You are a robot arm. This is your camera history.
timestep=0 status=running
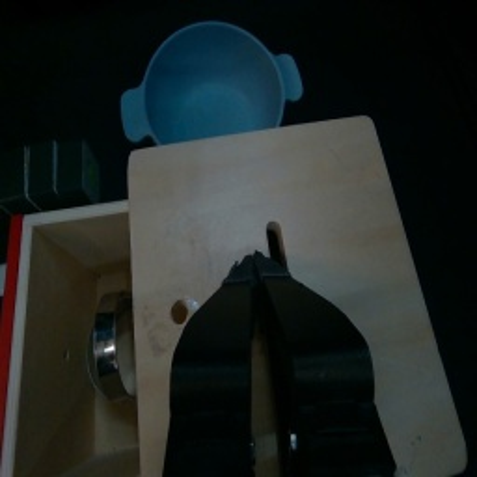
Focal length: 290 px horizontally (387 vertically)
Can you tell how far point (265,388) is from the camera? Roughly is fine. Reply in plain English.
122 mm.
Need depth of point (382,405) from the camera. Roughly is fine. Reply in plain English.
About 128 mm from the camera.
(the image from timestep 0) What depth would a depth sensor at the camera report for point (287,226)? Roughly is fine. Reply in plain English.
Depth: 146 mm.
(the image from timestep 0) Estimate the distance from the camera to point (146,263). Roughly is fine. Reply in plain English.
Maybe 138 mm.
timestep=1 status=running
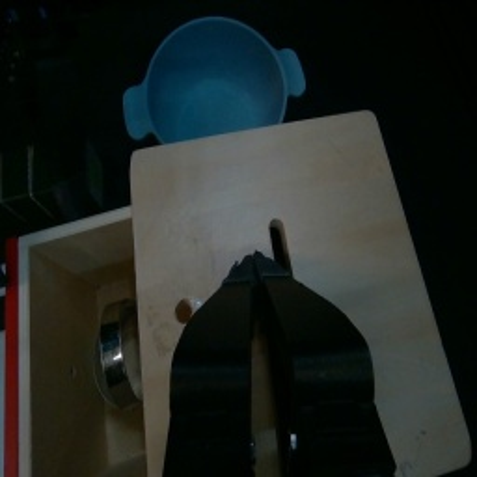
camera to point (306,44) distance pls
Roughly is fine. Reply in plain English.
Close to 369 mm.
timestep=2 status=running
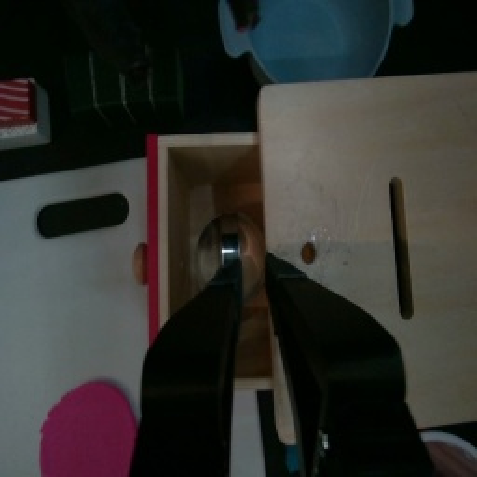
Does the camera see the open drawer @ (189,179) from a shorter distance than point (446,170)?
Nope
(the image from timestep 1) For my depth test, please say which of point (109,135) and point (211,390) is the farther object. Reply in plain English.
Point (109,135) is deeper.
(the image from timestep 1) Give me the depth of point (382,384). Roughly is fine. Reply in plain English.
Looks like 133 mm.
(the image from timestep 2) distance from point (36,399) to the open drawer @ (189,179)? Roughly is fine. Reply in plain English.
Best guess: 191 mm.
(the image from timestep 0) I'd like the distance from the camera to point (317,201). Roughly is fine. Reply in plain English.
Its depth is about 150 mm.
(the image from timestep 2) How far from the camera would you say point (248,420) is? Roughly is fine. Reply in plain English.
Somewhere near 250 mm.
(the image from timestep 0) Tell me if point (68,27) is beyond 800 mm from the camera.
Nope
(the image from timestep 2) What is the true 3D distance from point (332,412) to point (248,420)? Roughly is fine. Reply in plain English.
approx 198 mm
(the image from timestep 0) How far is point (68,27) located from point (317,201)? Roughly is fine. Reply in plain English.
approx 364 mm
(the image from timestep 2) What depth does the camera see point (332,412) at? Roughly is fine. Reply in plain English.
Maybe 71 mm.
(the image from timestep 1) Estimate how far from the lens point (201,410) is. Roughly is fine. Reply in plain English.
The camera is 71 mm from point (201,410).
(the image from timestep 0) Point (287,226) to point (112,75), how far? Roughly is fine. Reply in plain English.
roughly 293 mm
